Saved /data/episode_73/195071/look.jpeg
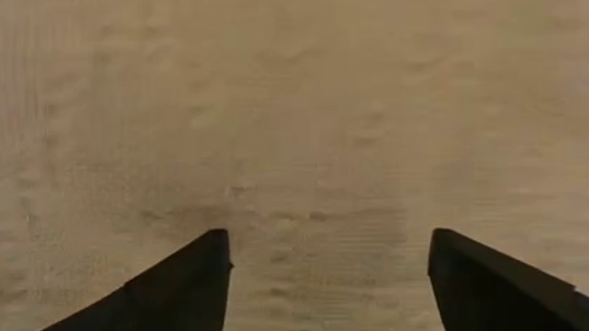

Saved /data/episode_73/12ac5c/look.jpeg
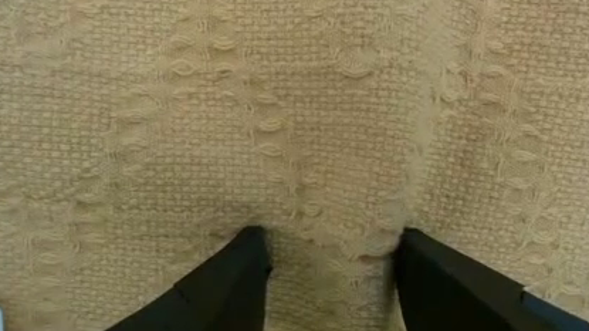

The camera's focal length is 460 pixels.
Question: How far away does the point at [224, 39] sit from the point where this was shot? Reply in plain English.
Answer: The range from the camera to the point at [224, 39] is 3.7 inches.

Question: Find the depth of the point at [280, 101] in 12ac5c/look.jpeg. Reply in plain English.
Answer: The camera depth at the point at [280, 101] in 12ac5c/look.jpeg is 3.8 inches.

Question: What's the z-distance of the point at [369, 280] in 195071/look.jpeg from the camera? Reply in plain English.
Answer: The point at [369, 280] in 195071/look.jpeg appears at a camera distance of 5.4 inches.

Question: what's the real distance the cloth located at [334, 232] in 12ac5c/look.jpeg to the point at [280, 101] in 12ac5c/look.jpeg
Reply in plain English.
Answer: A string stretched from the cloth located at [334, 232] in 12ac5c/look.jpeg to the point at [280, 101] in 12ac5c/look.jpeg would measure 1.2 inches.

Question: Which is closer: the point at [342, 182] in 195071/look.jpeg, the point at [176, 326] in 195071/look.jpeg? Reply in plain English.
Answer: Looking at the point at [342, 182] in 195071/look.jpeg and the point at [176, 326] in 195071/look.jpeg, what sits nearer the lens is the point at [176, 326] in 195071/look.jpeg.

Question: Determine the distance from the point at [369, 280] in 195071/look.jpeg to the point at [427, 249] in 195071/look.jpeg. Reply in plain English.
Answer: In the real scene, the point at [369, 280] in 195071/look.jpeg and the point at [427, 249] in 195071/look.jpeg are separated by 0.8 inches, point to point.

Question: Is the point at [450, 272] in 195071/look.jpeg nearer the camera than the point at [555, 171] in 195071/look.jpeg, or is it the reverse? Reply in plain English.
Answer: Of the two, the point at [450, 272] in 195071/look.jpeg and the point at [555, 171] in 195071/look.jpeg, the one nearest the camera is the point at [450, 272] in 195071/look.jpeg.

